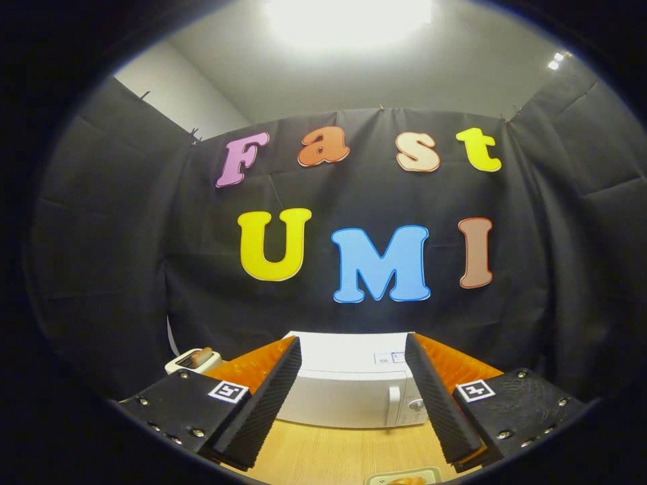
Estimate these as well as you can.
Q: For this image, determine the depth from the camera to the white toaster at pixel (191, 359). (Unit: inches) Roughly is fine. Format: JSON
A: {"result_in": 20}
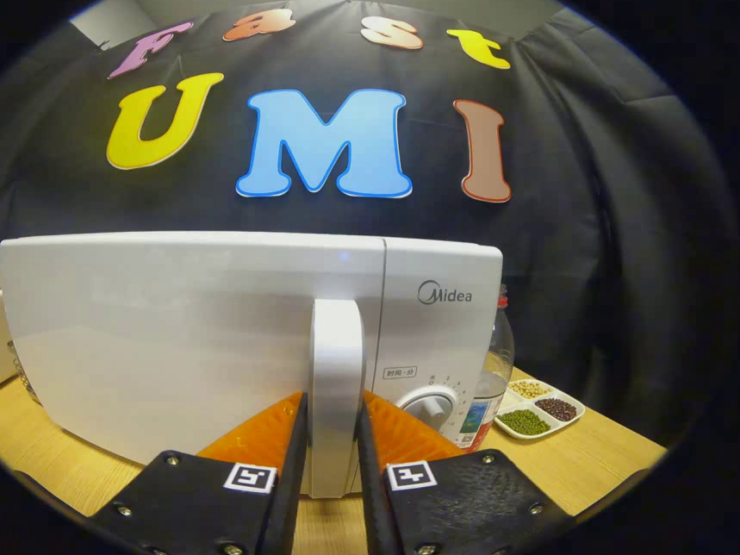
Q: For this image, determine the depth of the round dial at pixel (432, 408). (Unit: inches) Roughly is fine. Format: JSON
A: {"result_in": 5}
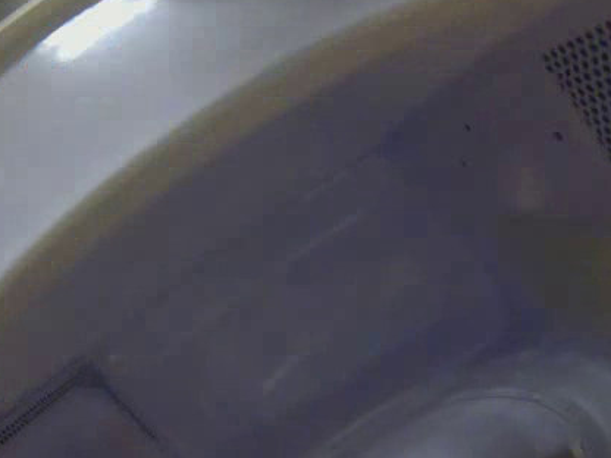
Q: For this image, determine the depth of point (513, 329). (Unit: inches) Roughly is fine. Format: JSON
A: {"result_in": 11}
